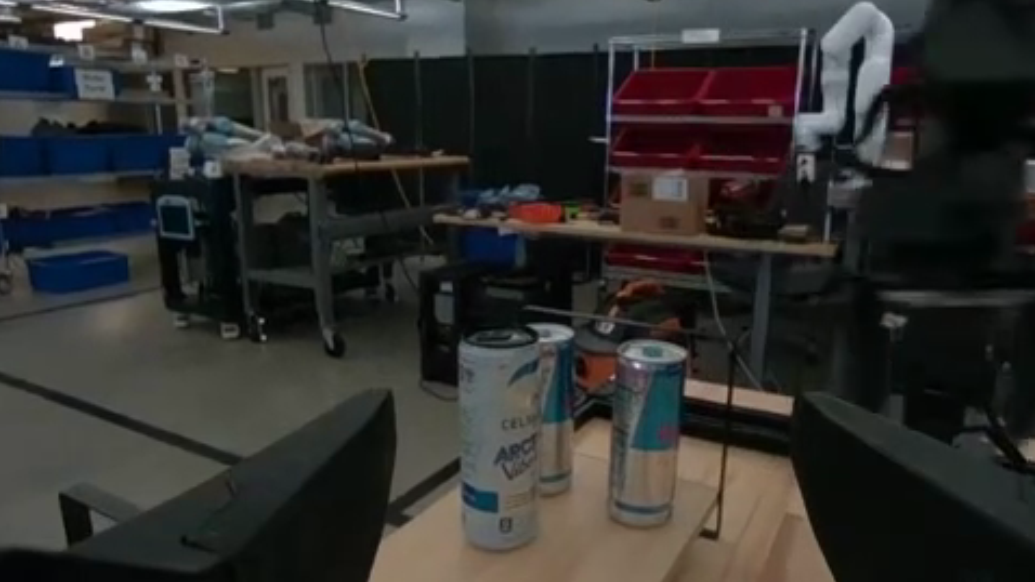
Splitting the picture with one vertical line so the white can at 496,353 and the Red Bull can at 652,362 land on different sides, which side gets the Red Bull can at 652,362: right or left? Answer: Right
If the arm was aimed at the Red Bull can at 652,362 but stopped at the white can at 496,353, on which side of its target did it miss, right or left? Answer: Left
